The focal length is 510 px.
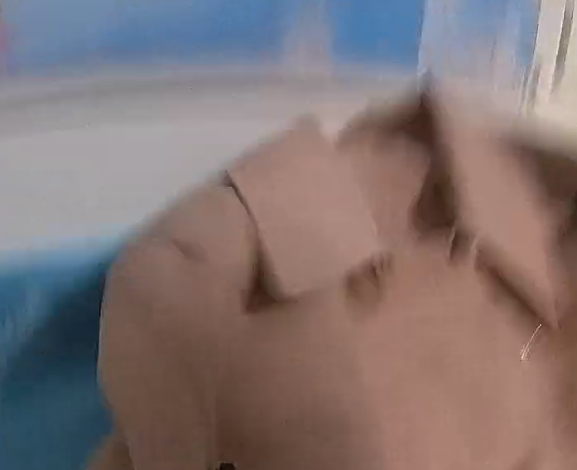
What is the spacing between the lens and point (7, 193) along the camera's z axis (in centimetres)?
25.0

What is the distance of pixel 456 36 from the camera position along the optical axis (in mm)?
336

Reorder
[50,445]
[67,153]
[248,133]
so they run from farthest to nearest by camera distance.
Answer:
1. [248,133]
2. [67,153]
3. [50,445]

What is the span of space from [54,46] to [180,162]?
0.100m

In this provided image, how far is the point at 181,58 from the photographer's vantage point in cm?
26.2

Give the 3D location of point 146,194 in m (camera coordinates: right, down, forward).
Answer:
(-0.081, -0.025, 0.293)

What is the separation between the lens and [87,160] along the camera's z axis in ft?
0.869

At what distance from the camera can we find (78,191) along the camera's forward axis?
10.65 inches

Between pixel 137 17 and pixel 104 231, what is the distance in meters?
0.128

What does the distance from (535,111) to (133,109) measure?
1.109ft

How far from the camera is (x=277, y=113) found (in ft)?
1.007

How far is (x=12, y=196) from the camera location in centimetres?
25.2

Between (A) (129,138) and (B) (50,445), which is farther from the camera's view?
(A) (129,138)

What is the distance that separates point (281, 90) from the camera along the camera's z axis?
0.300 m

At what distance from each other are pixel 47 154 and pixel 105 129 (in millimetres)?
34

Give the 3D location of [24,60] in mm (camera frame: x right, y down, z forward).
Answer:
(-124, -94, 222)

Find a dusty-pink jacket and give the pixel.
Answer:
(428, 366)

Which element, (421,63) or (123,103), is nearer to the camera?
(123,103)
